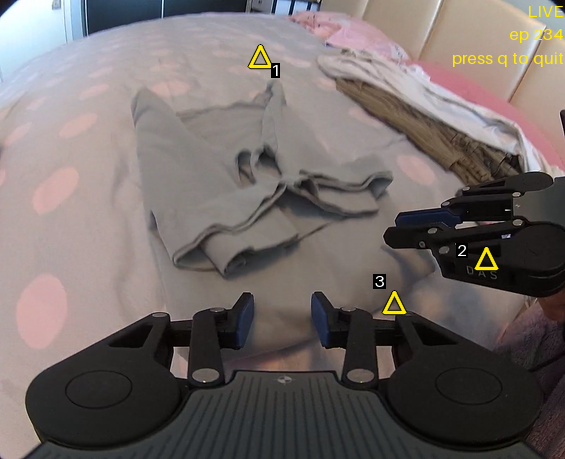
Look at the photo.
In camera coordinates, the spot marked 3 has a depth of 21.6 cm.
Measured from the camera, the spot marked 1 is 56.1 cm away.
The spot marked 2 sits 11.3 cm from the camera.
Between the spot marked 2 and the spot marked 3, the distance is 11.4 cm.
